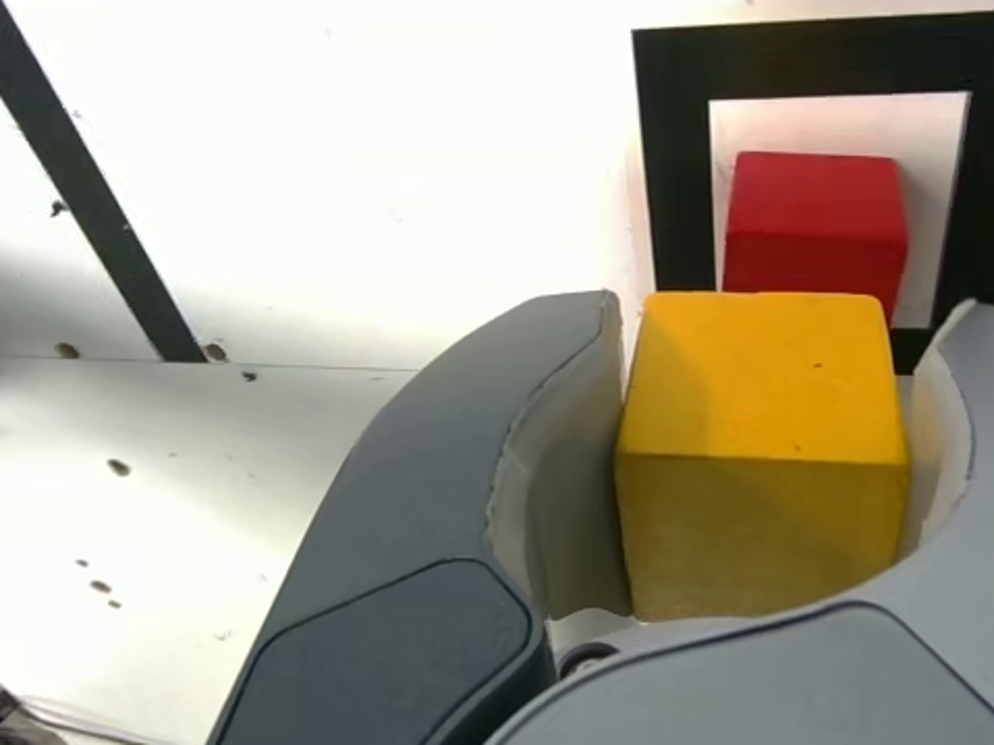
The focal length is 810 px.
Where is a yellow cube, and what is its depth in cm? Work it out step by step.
Position in the image: (762, 451)
Edges: (617, 456), (905, 456)
Size in pixels = 905 − 617 = 288 px
True size ≈ 3.6 cm
Distance = focal length × true size ÷ size in pixels = 810 × 3.6 ÷ 288 = 10.1 cm
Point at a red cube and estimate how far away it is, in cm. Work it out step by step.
Position in the image: (818, 223)
Edges: (727, 223), (907, 239)
Size in pixels = √((907 − 727)² + (239 − 223)²) = 181 px
True size ≈ 3.9 cm
Distance = focal length × true size ÷ size in pixels = 810 × 3.9 ÷ 181 = 17.5 cm
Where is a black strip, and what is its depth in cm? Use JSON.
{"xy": [162, 322], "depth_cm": 28.7}
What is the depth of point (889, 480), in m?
0.10
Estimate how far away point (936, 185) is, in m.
0.21
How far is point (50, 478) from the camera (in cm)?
36.7
